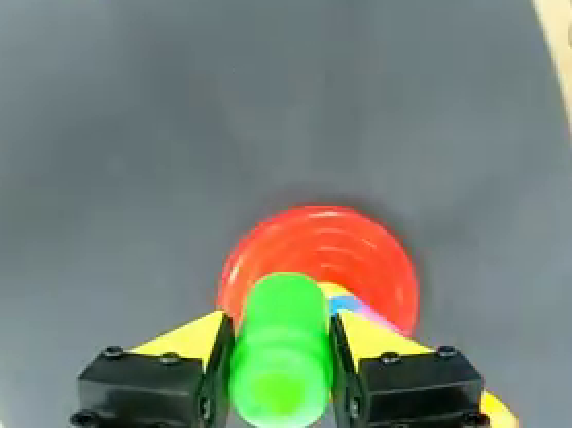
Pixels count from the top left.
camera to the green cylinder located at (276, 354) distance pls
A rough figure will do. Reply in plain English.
Estimated at 8 centimetres.
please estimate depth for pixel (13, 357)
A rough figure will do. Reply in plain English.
33 centimetres from the camera.
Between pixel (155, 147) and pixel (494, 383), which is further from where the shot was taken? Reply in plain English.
Pixel (494, 383) is further away.
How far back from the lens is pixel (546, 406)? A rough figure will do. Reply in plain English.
Its depth is about 43 centimetres.
